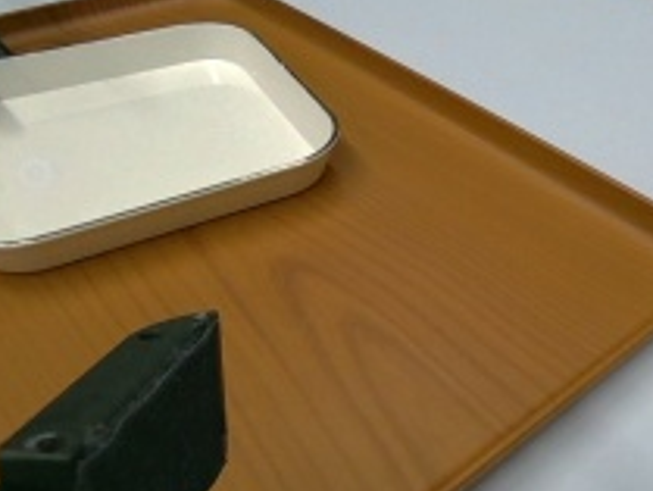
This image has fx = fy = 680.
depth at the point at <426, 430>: 20 cm.
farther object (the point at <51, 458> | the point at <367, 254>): The point at <367, 254>.
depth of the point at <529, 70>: 37 cm.
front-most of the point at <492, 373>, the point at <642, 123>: The point at <492, 373>.
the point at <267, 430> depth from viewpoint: 20 cm.
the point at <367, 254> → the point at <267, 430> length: 8 cm.
